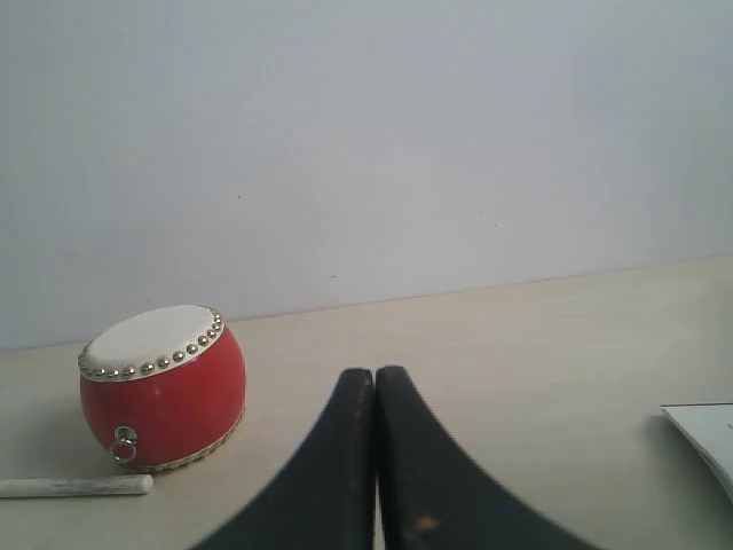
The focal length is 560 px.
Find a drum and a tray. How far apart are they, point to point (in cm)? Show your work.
Drum: pixel (164, 390), depth ≈ 45.5 cm
Tray: pixel (703, 435), depth ≈ 41.7 cm
Gap in the image plane ≈ 40.9 cm
Depth gap = 45.5 - 41.7 = 3.8 cm
Distance = sqrt(gap in the image plane^2 + depth gap^2) = sqrt(40.9^2 + 3.8^2) = 41.1 cm
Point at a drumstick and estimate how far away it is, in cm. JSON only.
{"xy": [75, 486], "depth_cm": 47.3}
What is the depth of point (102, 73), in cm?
60.5
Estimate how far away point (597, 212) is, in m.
0.66
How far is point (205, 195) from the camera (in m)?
0.66
